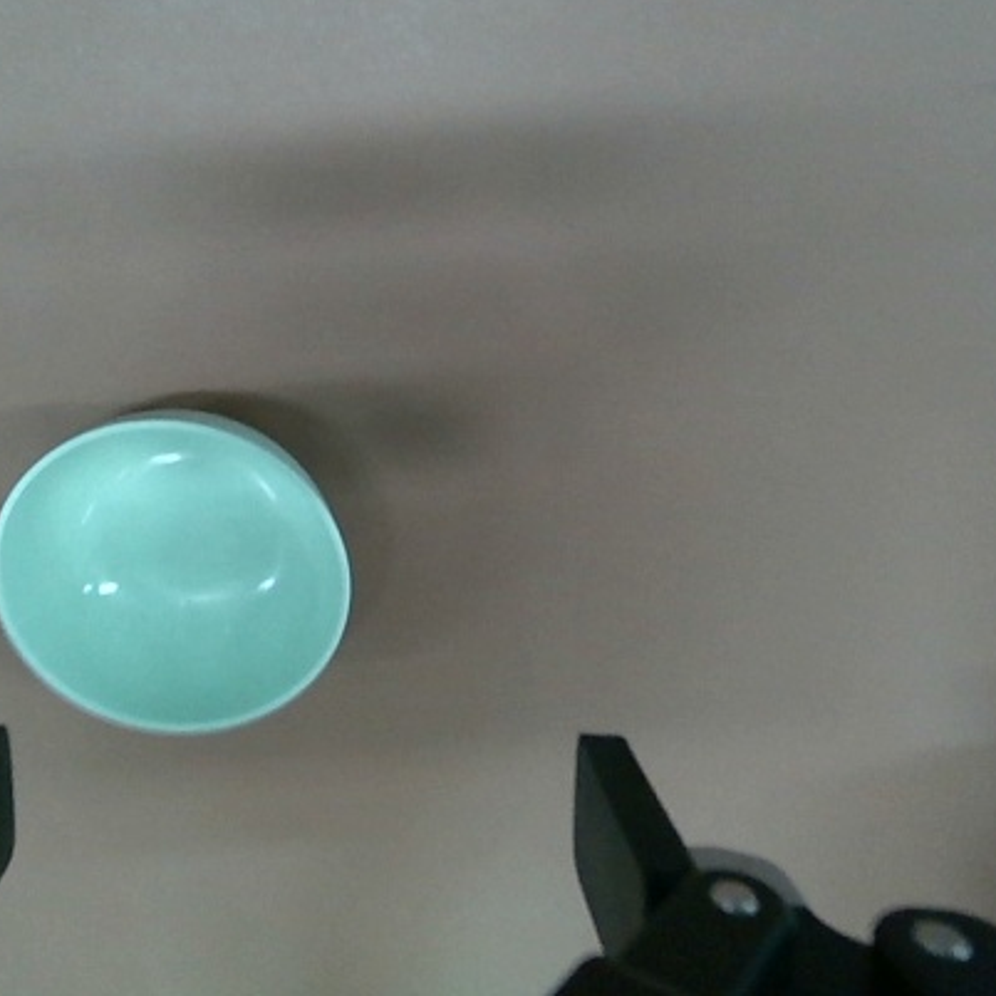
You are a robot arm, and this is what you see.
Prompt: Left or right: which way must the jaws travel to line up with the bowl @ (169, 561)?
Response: left

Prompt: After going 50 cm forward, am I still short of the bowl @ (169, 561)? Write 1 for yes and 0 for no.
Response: 0

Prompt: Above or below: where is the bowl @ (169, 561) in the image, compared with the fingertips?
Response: above

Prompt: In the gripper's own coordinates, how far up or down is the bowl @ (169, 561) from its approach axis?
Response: 3.4 cm down

